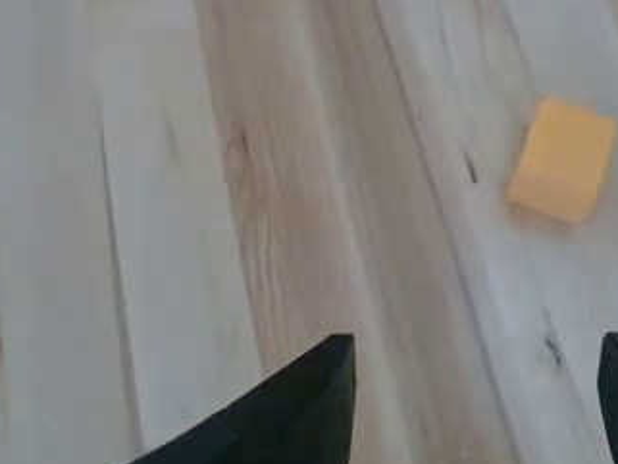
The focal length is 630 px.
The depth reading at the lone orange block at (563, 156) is 20.2 centimeters.
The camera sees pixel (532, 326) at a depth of 21.2 centimeters.
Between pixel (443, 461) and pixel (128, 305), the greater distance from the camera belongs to pixel (128, 305).
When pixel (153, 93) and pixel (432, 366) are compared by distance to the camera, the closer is pixel (432, 366).
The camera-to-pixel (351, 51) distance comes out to 26.4 centimeters.
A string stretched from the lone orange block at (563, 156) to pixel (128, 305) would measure 16.2 centimeters.
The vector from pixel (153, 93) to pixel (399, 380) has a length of 15.2 centimeters.
